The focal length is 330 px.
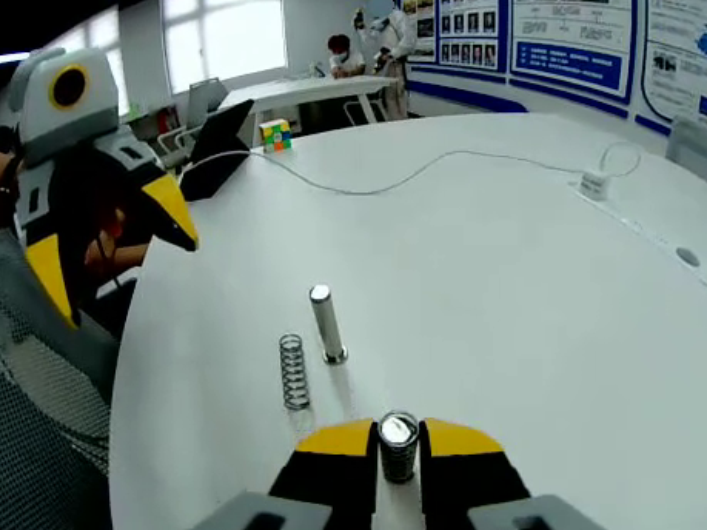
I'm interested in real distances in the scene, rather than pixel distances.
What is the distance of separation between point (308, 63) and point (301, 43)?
12.77 inches

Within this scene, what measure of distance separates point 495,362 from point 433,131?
58.4 centimetres

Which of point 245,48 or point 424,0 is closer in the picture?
point 424,0

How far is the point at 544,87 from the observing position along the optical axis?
1.944 metres

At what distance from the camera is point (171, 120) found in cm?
354.5

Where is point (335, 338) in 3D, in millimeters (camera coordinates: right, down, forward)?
(-12, 44, 194)

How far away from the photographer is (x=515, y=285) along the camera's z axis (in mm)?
242

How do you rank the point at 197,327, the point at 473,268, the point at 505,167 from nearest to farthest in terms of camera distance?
the point at 197,327 → the point at 473,268 → the point at 505,167

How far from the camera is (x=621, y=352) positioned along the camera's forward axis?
0.554 ft

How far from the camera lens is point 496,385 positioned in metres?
0.174

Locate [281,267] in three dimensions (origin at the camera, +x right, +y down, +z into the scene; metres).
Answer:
(-0.068, 0.002, 0.299)

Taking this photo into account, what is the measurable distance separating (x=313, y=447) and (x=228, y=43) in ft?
15.418

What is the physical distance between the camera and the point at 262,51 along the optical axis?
3.547m

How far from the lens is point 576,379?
0.536 ft

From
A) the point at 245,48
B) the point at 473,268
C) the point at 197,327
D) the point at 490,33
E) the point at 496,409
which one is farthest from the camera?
the point at 245,48

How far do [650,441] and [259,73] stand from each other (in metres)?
4.733

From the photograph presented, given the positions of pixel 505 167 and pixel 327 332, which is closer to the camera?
pixel 327 332

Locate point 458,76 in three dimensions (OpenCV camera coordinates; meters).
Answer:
(1.046, -2.027, 2.905)

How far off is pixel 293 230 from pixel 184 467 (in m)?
0.260

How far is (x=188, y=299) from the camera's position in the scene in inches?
10.81

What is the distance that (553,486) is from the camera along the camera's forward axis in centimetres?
11.5

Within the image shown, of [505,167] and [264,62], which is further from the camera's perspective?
[264,62]

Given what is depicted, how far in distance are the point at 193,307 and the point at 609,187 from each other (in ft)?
1.920
